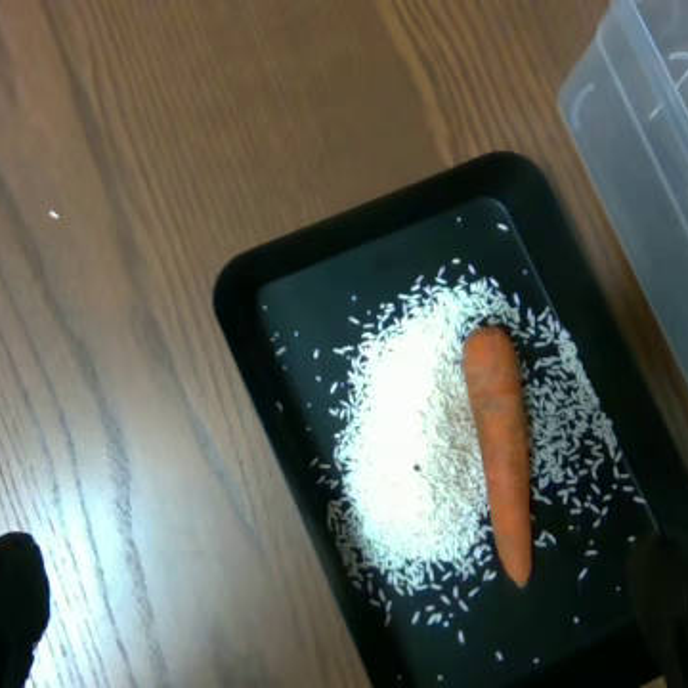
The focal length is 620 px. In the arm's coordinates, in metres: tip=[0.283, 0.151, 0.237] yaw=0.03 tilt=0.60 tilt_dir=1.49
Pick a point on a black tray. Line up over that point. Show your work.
Black tray: pixel (337, 268)
Going straight down, the gripper lands at: (298, 471)
Offset right in the image: about 0.020 m
Offset up in the image: about 0.113 m
Image right, in the arm's axes = (cos(yaw), sin(yaw)) = (cos(0.03), sin(0.03)) = (1.000, 0.030)
Image up, in the arm's axes = (-sin(yaw), cos(yaw)) = (-0.030, 1.000)
Move = offset right * image right + offset up * image up = 0.020 * (1.000, 0.030) + 0.113 * (-0.030, 1.000) = (0.017, 0.114) m
New position = tip + move = (0.283, 0.151) + (0.017, 0.114) = (0.300, 0.265) m
Length of the move = sqrt(0.017^2 + 0.114^2) = 0.115 m
Already lined up (within 0.02 m)? 0.115 >= 0.02, so no
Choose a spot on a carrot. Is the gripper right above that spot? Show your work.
Carrot: pixel (490, 356)
Going straight down, the gripper lands at: (298, 471)
Offset right in the image: about 0.099 m
Offset up in the image: about 0.061 m
Image right, in the arm's axes = (cos(yaw), sin(yaw)) = (cos(0.03), sin(0.03)) = (1.000, 0.030)
Image up, in the arm's axes = (-sin(yaw), cos(yaw)) = (-0.030, 1.000)
Move = offset right * image right + offset up * image up = 0.099 * (1.000, 0.030) + 0.061 * (-0.030, 1.000) = (0.097, 0.064) m
New position = tip + move = (0.283, 0.151) + (0.097, 0.064) = (0.380, 0.215) m
Length of the move = sqrt(0.097^2 + 0.064^2) = 0.116 m
Lined up (within 0.02 m)? 0.116 >= 0.02, so no
